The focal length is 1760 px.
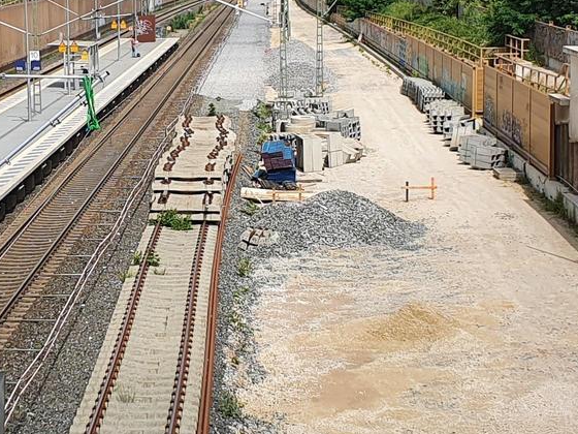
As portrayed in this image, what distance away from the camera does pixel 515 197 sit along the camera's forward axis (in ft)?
185

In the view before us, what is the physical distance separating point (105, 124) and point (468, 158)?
18.2 metres

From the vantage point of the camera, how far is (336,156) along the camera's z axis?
65316mm

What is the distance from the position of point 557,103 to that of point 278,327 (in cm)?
2263

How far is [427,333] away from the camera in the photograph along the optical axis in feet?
116

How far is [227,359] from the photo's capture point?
3256 centimetres

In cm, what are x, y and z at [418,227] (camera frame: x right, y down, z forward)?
(359, 31, 4919)

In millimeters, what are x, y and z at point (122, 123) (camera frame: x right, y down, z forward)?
(-7205, -4021, 75829)

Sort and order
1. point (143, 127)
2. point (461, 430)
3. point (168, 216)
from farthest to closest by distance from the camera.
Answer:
point (143, 127) → point (168, 216) → point (461, 430)

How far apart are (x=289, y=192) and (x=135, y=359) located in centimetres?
2561

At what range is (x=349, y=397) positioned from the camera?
30.4m

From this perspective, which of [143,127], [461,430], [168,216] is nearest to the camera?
[461,430]

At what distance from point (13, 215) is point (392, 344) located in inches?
721

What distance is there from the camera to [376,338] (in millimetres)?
35010

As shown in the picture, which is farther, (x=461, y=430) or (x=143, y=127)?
(x=143, y=127)

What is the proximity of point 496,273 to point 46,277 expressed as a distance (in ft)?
35.5

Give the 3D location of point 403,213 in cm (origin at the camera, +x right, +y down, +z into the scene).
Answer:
(337, -10, 5248)

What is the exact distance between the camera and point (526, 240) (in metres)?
47.9

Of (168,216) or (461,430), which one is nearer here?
(461,430)

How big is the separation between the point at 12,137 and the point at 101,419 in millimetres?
37773

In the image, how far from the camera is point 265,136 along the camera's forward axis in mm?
71120

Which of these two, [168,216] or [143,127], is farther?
[143,127]

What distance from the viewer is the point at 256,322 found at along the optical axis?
3664cm
